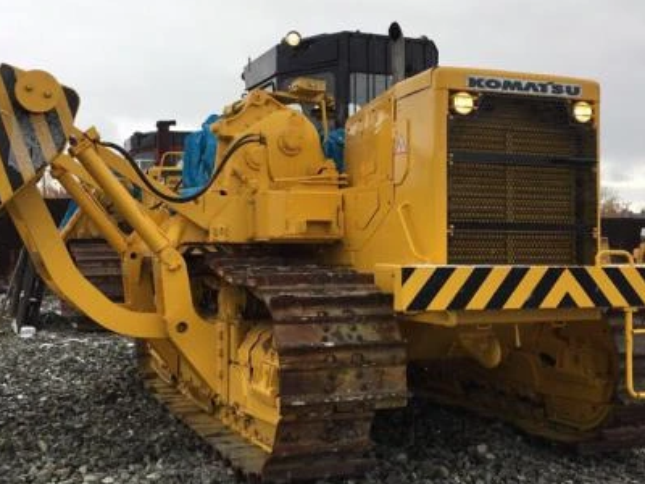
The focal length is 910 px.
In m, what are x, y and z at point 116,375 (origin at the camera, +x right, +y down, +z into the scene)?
(-1.89, 1.22, 8.37)

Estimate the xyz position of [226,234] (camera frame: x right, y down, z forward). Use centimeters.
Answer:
(-64, -5, 607)

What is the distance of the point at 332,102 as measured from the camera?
663 cm

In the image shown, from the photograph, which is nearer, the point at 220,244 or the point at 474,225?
the point at 474,225

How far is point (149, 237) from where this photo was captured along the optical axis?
548 cm

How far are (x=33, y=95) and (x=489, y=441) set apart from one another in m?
3.44

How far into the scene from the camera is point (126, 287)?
7073 mm

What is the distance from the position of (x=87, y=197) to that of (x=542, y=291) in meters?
2.85

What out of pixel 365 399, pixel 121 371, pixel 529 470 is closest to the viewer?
pixel 365 399

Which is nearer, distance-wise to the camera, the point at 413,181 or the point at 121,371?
the point at 413,181

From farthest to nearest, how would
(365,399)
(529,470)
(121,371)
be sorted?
(121,371), (529,470), (365,399)

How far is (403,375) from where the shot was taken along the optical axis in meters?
4.60

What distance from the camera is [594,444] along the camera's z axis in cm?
551

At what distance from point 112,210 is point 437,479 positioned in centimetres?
352

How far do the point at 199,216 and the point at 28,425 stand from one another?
1914 mm

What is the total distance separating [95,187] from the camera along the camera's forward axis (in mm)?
5983

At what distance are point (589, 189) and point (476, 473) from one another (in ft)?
5.81

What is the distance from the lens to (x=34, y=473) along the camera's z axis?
5150 millimetres

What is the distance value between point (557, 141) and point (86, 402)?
4158 millimetres

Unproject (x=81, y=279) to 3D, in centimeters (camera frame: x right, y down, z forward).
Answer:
(-146, 23, 550)

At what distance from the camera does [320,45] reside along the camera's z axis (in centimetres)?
672

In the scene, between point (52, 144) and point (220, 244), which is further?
point (220, 244)

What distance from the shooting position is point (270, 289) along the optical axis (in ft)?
15.6
